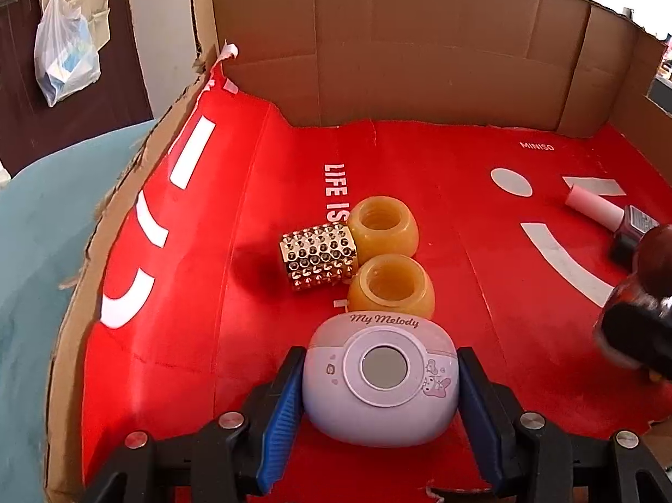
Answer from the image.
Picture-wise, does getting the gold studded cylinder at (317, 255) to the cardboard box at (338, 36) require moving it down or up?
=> up
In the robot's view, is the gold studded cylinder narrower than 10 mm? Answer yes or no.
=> no
